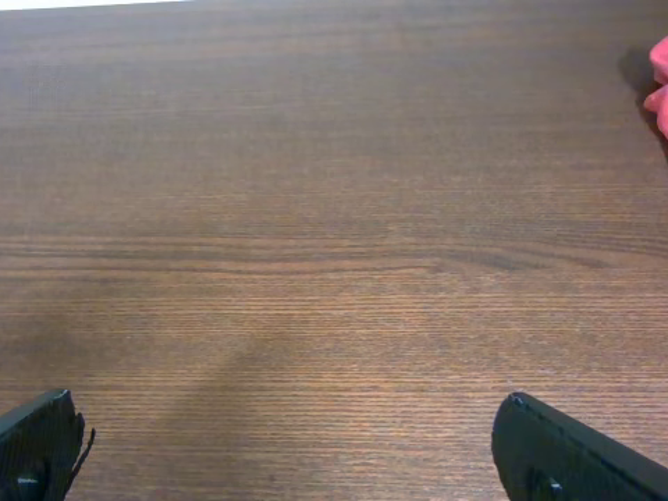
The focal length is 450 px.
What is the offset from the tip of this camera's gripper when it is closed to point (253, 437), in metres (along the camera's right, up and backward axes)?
(-0.027, -0.053, -0.114)

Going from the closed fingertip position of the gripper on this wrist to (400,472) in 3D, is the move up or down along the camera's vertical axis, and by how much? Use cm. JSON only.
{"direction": "down", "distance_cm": 6.3}

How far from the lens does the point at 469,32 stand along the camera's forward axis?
1.581ft

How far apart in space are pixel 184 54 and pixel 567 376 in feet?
1.40

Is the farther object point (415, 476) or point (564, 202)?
point (564, 202)

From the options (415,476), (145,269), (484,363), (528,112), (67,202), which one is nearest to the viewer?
(415,476)

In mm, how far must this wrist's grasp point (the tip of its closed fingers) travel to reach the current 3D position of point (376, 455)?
130

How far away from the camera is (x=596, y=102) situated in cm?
40.0

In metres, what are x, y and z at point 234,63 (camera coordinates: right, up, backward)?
(-0.098, 0.183, -0.433)

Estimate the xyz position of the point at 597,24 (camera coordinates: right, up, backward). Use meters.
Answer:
(0.271, 0.235, -0.496)

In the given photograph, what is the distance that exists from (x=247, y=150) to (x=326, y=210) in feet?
0.29

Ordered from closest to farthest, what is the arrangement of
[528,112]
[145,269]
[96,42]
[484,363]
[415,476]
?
[415,476] → [484,363] → [145,269] → [528,112] → [96,42]

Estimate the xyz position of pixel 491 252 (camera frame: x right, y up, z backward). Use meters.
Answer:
(0.095, -0.001, -0.287)

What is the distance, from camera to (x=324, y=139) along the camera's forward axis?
1.168ft

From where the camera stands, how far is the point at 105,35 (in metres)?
0.47

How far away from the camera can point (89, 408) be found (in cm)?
21.1

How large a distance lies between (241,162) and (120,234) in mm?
104

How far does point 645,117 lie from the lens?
1.272 ft

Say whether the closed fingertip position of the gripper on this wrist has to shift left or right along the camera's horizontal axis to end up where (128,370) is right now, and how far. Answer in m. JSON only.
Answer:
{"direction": "left", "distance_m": 0.096}

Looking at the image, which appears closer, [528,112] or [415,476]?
[415,476]

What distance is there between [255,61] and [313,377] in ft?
1.08

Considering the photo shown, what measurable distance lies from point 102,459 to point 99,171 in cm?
21.3

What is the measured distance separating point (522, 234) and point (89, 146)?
0.33 metres

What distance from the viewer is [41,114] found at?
0.37 meters

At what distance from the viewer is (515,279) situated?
0.903 feet

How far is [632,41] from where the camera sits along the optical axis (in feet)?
1.55
